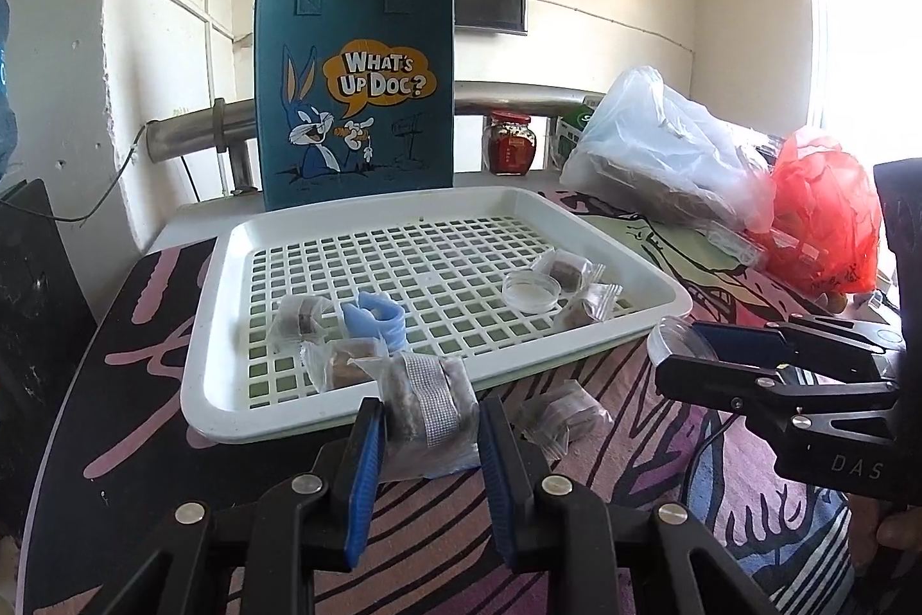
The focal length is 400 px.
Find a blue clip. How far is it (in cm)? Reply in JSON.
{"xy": [373, 315], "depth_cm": 21.6}
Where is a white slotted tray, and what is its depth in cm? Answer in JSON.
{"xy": [441, 252], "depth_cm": 32.3}
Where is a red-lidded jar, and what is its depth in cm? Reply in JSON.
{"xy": [508, 142], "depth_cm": 55.3}
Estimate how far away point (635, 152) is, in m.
0.46
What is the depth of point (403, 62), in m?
0.42
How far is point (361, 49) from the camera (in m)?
0.40
